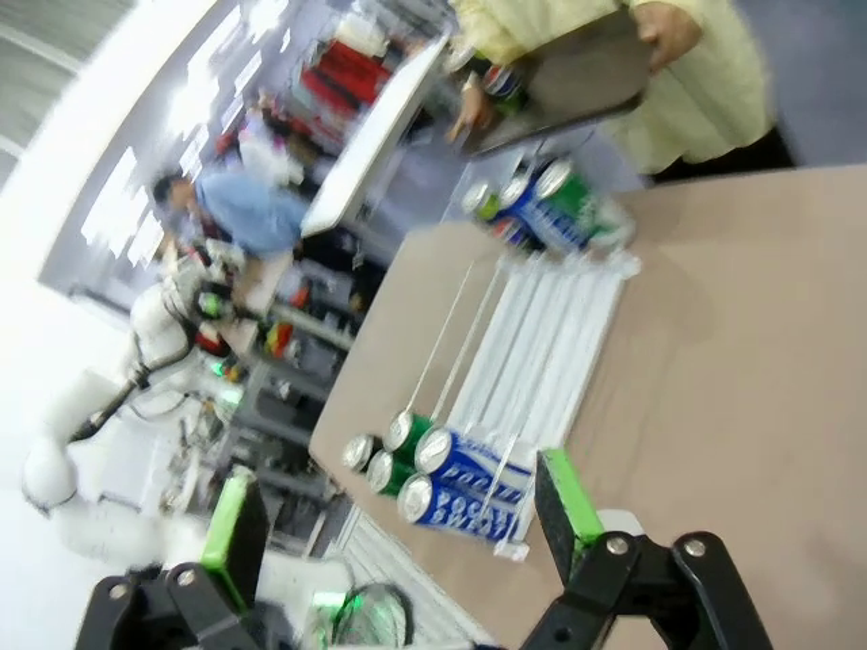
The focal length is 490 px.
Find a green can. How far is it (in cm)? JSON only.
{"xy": [386, 473], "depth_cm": 54.5}
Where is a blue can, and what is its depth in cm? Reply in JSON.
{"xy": [431, 504], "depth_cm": 46.9}
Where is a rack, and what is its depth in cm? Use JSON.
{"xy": [529, 371], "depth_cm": 63.2}
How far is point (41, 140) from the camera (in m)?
2.816
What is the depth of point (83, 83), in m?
2.917
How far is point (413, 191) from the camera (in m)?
3.749
